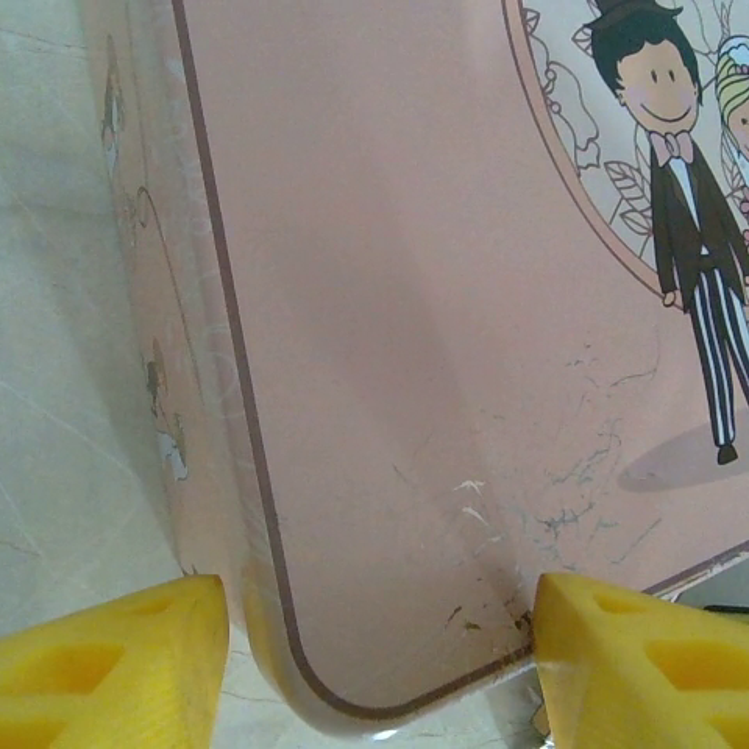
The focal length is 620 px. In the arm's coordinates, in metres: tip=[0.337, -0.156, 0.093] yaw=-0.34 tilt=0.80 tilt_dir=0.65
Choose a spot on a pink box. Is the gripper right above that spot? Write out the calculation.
Pink box: pixel (448, 245)
Spot straight below the gripper: (380, 608)
Gap right in the image ≈ 0.006 m
Gap up in the image ≈ 0.055 m
Image right, in the arm's axes = (cos(yaw), sin(yaw)) = (cos(-0.34), sin(-0.34)) = (0.943, -0.333)
Image up, in the arm's axes = (-sin(yaw), cos(yaw)) = (0.333, 0.943)
Move = gap right · image right + gap up · image up = 0.006 · (0.943, -0.333) + 0.055 · (0.333, 0.943) = (0.024, 0.050) m
New position = tip + move = (0.337, -0.156) + (0.024, 0.050) = (0.361, -0.106) m
Length of the move = √(0.024² + 0.050²) = 0.055 m
Lined up (within 0.02 m)? 0.055 ≥ 0.02, so no
